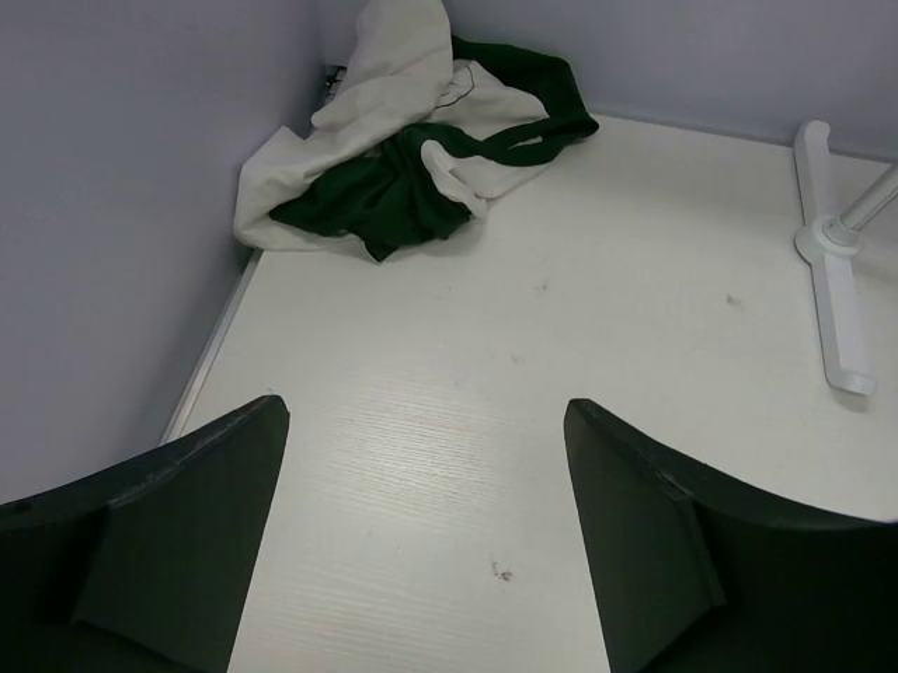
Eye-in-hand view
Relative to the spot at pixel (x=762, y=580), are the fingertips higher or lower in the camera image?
higher
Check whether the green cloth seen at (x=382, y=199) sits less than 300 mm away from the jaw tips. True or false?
false
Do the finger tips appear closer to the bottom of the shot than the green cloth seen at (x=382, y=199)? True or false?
true
